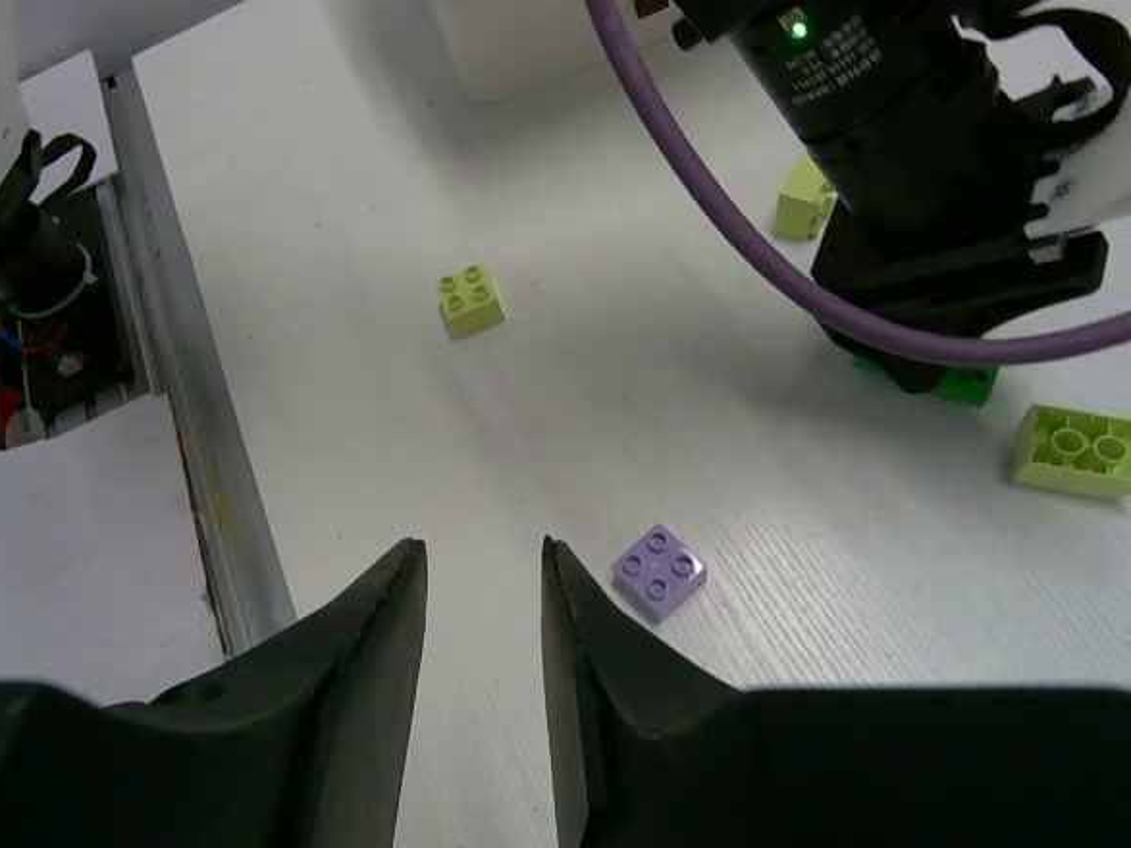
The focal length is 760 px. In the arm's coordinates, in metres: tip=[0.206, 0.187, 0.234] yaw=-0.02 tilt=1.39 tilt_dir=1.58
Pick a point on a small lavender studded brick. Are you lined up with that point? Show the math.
Small lavender studded brick: at (657, 573)
Where the gripper would land if lowered straight down: (595, 740)
Gap right in the image ≈ 0.035 m
Gap up in the image ≈ 0.070 m
Image right, in the arm's axes = (cos(yaw), sin(yaw)) = (cos(-0.02), sin(-0.02)) = (1.000, -0.020)
Image up, in the arm's axes = (-sin(yaw), cos(yaw)) = (0.020, 1.000)
Move = gap right * image right + gap up * image up = 0.035 * (1.000, -0.020) + 0.070 * (0.020, 1.000) = (0.036, 0.069) m
New position = tip + move = (0.206, 0.187) + (0.036, 0.069) = (0.242, 0.256) m
Length of the move = sqrt(0.036^2 + 0.069^2) = 0.078 m
Lined up (within 0.02 m)? 0.078 >= 0.02, so no
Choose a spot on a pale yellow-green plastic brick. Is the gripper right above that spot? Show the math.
Pale yellow-green plastic brick: at (1068, 451)
Where the gripper would land if lowered straight down: (595, 740)
Gap right in the image ≈ 0.224 m
Gap up in the image ≈ 0.115 m
Image right, in the arm's axes = (cos(yaw), sin(yaw)) = (cos(-0.02), sin(-0.02)) = (1.000, -0.020)
Image up, in the arm's axes = (-sin(yaw), cos(yaw)) = (0.020, 1.000)
Move = gap right * image right + gap up * image up = 0.224 * (1.000, -0.020) + 0.115 * (0.020, 1.000) = (0.226, 0.111) m
New position = tip + move = (0.206, 0.187) + (0.226, 0.111) = (0.432, 0.298) m
Length of the move = sqrt(0.226^2 + 0.111^2) = 0.252 m
Lined up (within 0.02 m)? 0.252 >= 0.02, so no
